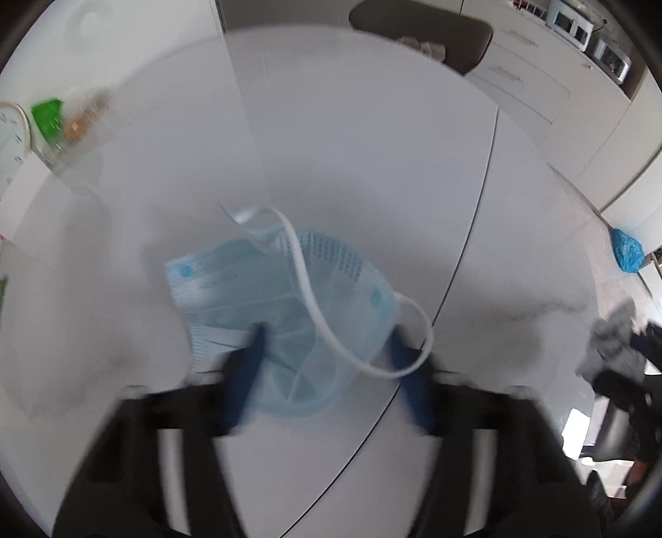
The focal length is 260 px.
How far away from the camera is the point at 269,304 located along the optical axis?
14.6 centimetres

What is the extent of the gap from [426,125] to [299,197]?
163mm

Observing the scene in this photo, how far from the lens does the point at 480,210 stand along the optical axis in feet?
0.609

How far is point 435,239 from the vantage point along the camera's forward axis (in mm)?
176

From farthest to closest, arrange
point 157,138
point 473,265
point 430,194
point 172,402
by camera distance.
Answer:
point 157,138, point 430,194, point 473,265, point 172,402

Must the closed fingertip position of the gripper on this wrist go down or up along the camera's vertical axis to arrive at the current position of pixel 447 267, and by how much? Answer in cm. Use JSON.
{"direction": "up", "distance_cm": 3.6}

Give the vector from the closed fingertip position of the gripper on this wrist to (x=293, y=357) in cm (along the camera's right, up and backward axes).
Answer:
(-1.9, -1.5, -1.0)

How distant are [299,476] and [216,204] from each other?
21.0cm

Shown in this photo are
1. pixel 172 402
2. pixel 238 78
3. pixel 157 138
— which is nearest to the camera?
pixel 172 402

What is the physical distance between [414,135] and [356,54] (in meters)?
0.226

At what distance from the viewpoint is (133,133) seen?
9.82 inches

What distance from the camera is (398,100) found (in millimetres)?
242

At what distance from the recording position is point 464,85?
27.2 cm

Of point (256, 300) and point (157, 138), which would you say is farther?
point (157, 138)

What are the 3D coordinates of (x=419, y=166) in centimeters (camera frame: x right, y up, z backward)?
(8.2, 9.1, -20.2)

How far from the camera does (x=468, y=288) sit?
16.2 centimetres

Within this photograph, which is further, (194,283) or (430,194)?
(430,194)

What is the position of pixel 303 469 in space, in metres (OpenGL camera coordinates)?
(-0.014, -0.124, -0.123)

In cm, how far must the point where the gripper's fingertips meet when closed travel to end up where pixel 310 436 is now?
6.7

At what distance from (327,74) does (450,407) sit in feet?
1.201

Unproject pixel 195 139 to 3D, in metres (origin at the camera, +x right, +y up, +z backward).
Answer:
(-0.143, 0.142, -0.226)

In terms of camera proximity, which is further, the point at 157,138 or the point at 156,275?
the point at 157,138

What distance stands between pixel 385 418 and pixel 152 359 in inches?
6.52

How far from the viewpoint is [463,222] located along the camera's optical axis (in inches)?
7.13

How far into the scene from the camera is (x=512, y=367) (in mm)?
140

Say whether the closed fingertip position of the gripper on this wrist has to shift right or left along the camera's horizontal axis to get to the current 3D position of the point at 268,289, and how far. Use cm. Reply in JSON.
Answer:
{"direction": "left", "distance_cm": 3.3}

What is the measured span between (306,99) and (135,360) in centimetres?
30.6
